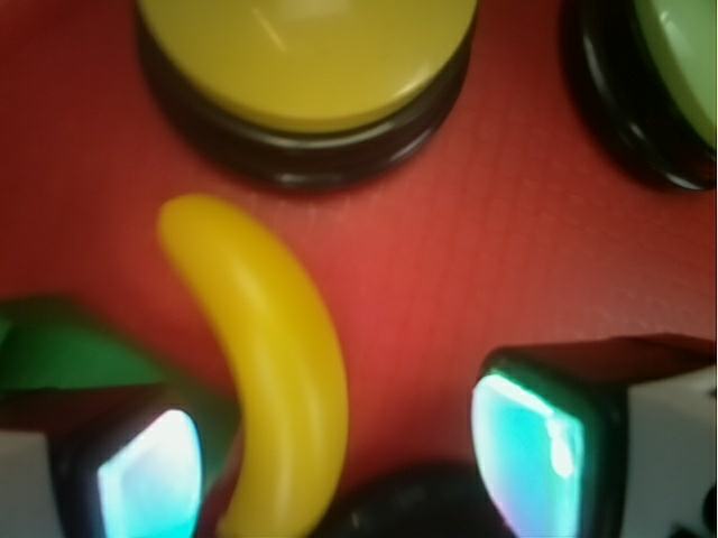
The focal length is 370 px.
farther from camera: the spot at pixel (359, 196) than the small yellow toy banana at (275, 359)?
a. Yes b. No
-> a
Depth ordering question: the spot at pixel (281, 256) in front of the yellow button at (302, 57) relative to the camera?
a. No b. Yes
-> a
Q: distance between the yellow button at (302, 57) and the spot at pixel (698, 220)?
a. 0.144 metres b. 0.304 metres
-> a
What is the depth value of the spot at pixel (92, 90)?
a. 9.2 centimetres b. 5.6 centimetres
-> a
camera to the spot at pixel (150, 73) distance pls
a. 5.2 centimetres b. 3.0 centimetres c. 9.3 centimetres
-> c
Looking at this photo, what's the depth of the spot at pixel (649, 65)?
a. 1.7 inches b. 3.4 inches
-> b
